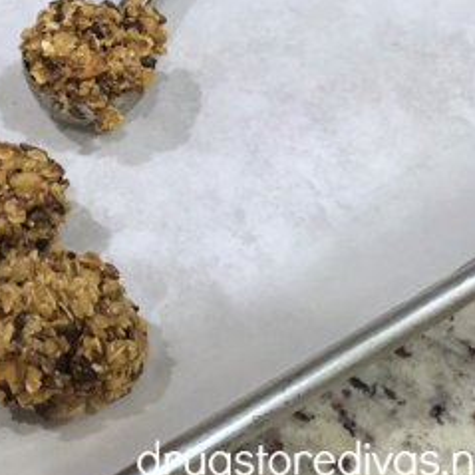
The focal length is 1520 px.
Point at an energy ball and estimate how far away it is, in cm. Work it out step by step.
Pixel: (62, 334)
Opposite edges: (26, 255), (96, 408)
Size in the image = √((96 - 26)² + (408 - 255)²) = 168 px
Actual size ≈ 4.5 cm
Depth = focal length × actual size / size in the image = 1520 × 4.5 / 168 = 40.7 cm
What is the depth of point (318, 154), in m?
0.487
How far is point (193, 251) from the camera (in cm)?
46.0
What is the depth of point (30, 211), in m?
0.438
